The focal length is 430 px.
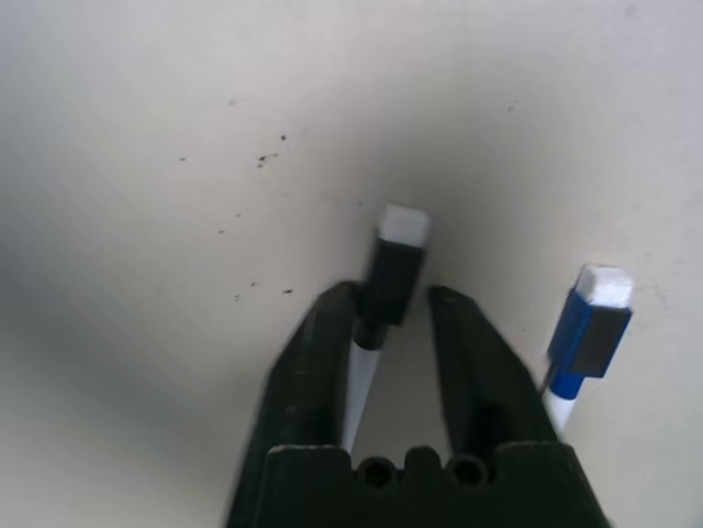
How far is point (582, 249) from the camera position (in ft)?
0.41

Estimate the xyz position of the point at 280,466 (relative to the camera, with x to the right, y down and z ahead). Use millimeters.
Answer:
(-10, 31, 65)

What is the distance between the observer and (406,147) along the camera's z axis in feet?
0.38

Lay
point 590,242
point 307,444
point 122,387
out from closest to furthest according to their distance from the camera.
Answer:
point 307,444 < point 590,242 < point 122,387

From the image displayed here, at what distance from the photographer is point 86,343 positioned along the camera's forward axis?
0.486 feet

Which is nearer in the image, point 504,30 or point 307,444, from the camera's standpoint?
point 307,444

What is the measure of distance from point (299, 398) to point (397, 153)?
0.226 feet

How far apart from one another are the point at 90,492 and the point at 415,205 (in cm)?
18.0

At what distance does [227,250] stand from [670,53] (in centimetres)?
12.5

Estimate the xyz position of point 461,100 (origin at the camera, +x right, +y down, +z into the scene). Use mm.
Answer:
(29, -41, 110)

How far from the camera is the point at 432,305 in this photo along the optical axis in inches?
4.65

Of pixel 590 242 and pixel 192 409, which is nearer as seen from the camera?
pixel 590 242

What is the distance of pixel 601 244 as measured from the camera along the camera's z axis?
125 millimetres

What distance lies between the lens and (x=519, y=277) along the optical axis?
5.16 inches

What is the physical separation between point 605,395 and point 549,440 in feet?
0.31

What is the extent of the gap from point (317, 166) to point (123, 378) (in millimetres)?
105

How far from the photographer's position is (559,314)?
0.14m

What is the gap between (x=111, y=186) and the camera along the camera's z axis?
12.4cm

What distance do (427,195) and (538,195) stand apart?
0.100 ft

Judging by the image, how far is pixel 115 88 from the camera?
112 mm

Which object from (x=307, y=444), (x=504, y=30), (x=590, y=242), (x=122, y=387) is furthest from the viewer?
(x=122, y=387)

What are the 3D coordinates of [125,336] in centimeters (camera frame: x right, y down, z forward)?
(-7.5, 2.5, 14.6)

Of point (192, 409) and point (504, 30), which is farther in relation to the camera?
point (192, 409)
